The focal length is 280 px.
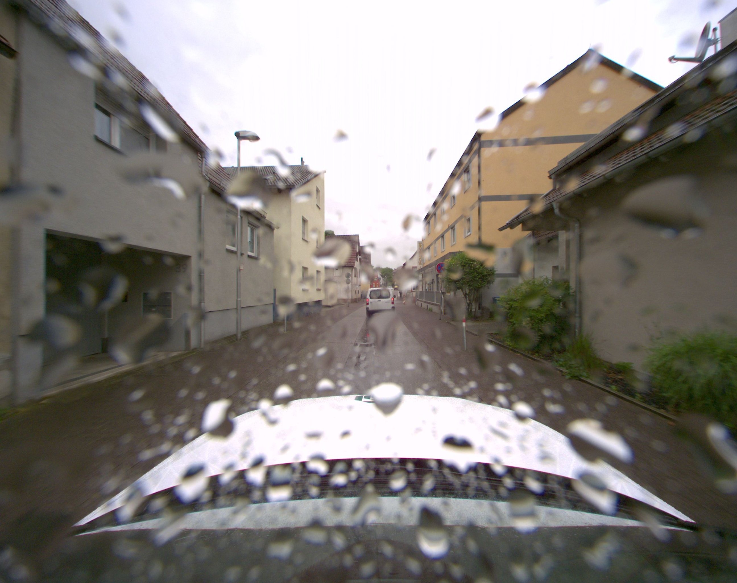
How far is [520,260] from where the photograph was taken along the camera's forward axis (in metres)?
13.7

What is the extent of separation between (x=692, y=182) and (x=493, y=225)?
33.4 ft

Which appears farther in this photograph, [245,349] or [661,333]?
[245,349]

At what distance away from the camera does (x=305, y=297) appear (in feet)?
51.9

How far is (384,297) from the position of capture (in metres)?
16.5

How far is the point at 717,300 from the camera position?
3714mm

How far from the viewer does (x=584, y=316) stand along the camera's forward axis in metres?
6.13

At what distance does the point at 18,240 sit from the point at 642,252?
935cm

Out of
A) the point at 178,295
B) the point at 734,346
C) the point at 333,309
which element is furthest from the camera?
the point at 333,309

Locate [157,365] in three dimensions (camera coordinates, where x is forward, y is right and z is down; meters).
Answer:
(5.62, -4.42, 1.52)

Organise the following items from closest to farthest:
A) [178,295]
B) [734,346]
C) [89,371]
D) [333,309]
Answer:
[734,346]
[89,371]
[178,295]
[333,309]

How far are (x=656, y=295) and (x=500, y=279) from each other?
955cm

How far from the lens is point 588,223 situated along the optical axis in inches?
236

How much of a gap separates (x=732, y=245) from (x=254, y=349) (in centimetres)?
874

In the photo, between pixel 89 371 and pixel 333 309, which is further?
pixel 333 309

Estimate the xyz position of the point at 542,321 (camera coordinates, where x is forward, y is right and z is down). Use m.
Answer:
(5.96, 3.64, 0.67)

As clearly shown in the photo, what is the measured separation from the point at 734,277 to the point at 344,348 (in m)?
6.95

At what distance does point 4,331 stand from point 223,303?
4.94m

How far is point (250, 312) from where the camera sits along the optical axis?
34.0 ft

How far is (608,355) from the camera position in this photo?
216 inches

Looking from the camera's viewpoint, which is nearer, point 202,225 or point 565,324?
point 565,324

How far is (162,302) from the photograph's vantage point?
22.8 feet

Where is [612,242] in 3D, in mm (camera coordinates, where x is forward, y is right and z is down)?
(5388, 4655, -916)
